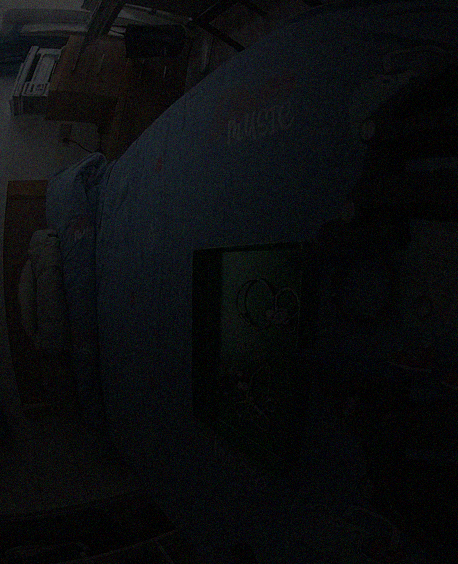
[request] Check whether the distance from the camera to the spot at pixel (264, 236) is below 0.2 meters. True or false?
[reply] False.
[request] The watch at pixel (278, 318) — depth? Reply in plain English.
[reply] Its depth is about 0.335 meters.
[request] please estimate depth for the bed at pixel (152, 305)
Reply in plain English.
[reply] The bed at pixel (152, 305) sits about 0.673 meters away.
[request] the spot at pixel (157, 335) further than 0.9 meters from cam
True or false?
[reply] False.
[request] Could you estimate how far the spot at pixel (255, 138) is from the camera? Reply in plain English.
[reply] The spot at pixel (255, 138) sits about 0.379 meters away.
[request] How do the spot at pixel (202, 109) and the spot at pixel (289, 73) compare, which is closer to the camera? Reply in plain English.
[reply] The spot at pixel (289, 73) is nearer.
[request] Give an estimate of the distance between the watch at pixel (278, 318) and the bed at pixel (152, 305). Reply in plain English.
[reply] It comes to 0.421 meters.
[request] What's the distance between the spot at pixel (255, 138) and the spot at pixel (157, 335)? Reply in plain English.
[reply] Close to 0.493 meters.
